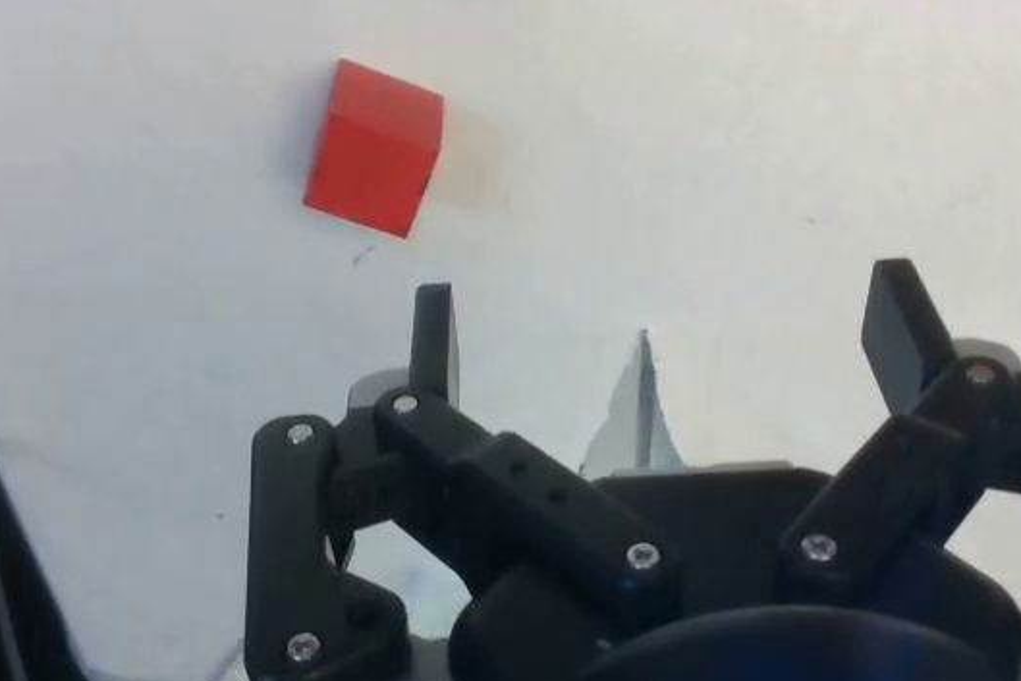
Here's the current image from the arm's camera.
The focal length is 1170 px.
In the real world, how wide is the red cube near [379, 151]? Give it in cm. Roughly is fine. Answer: 5 cm
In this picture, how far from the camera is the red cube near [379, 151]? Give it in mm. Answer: 506 mm
